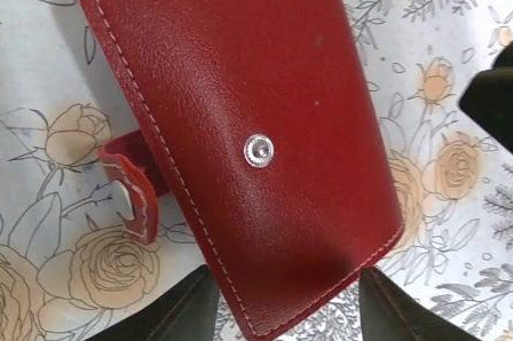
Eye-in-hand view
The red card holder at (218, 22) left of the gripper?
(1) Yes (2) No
1
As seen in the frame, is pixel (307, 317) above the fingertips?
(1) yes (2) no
2
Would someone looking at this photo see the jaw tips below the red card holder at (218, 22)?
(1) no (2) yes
2
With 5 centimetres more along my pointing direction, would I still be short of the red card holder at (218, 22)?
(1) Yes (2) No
2
